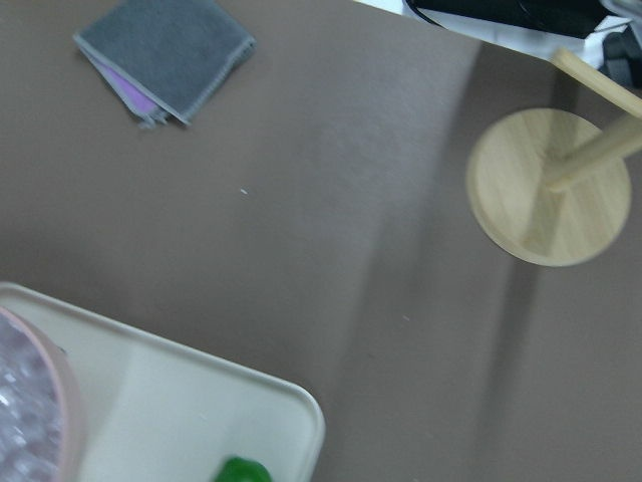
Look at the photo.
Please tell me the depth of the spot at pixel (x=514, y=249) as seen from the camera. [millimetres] 416
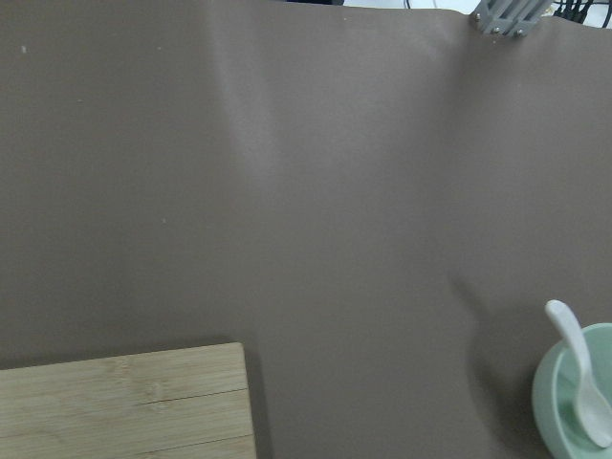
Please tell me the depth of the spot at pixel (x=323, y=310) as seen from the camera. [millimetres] 368
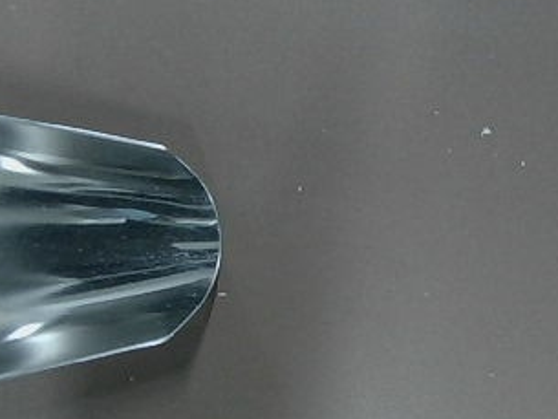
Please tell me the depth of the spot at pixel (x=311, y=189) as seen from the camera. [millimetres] 314
